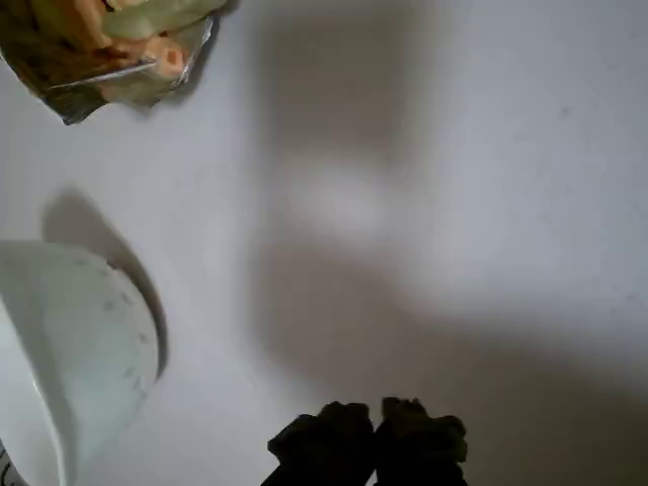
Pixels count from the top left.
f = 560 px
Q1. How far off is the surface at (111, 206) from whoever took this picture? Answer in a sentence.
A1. From where the picture was taken, the surface at (111, 206) is about 229 mm away.

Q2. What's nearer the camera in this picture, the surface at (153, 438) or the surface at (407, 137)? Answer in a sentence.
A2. The nearer to the camera, of the surface at (153, 438) and the surface at (407, 137), is the surface at (407, 137).

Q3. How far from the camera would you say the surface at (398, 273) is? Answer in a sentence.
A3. The depth of the surface at (398, 273) is 153 mm.

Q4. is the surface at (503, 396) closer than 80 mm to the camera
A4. no

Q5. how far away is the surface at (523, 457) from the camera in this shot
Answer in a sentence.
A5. Looking through the camera, the surface at (523, 457) is about 146 mm away.

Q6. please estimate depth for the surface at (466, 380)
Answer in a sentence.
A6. The camera sees the surface at (466, 380) at a depth of 150 mm.

